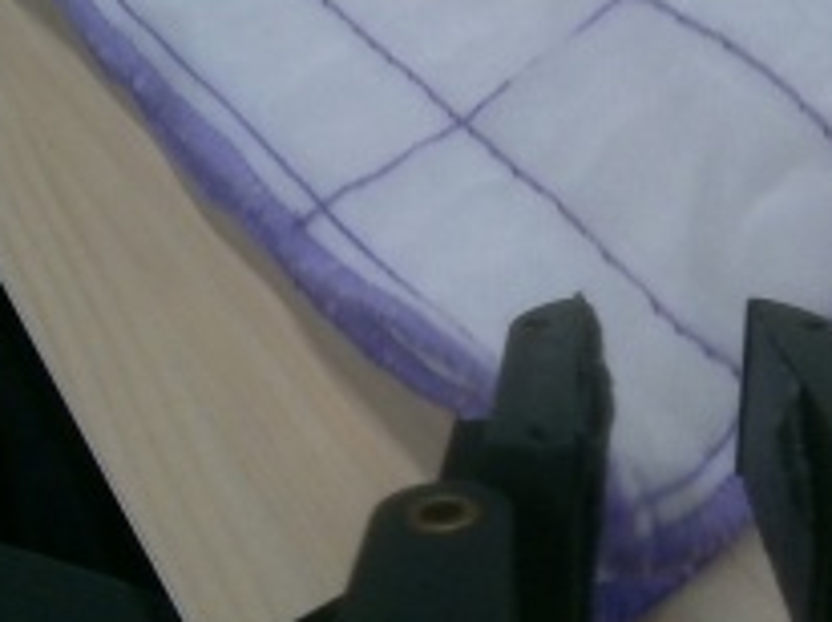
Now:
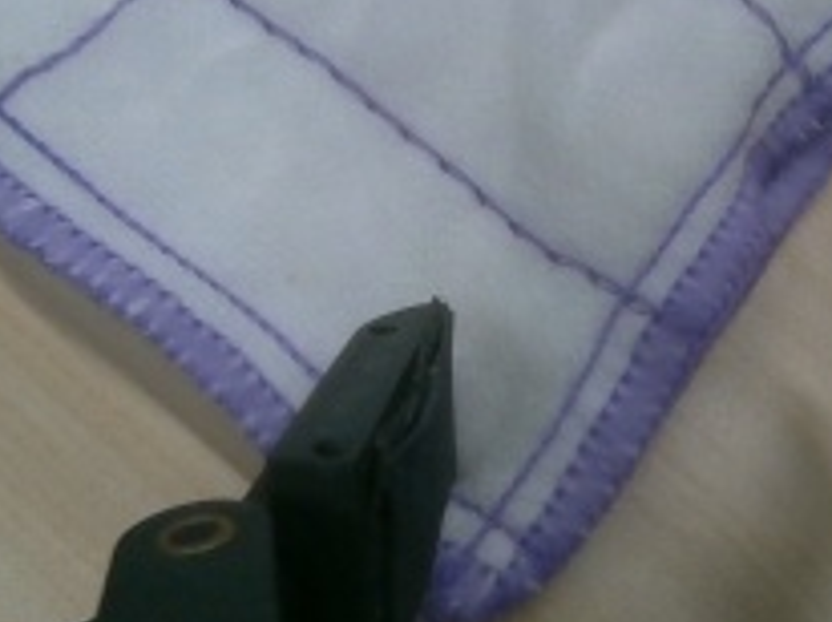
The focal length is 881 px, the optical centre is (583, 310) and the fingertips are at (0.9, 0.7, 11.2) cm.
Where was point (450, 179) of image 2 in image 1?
[635, 290]
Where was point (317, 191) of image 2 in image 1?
[534, 287]
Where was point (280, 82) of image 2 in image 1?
[519, 208]
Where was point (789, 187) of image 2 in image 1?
out of view
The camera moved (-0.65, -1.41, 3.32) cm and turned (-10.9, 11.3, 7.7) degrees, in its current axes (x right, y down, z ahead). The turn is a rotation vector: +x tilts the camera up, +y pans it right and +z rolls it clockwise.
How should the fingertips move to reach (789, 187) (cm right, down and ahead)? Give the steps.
Same point in image 1: out of view, so can't triangulate
Estimated depth ≈ 13.1 cm
Right of the camera = (x - centre x) · depth / focal length = (789 - 583) · 13.1 / 881 = 3.1 cm
Down from the camera = (y - centre y) · depth / focal length = (187 - 310) · 13.1 / 881 = -1.8 cm
From the fingertips = (right, down, depth) - fingertips = (3.1, -1.8, 13.1) - (0.9, 0.7, 11.2) = (2.2, -2.5, 1.9) cm
Is that point where the fingertips would close? no
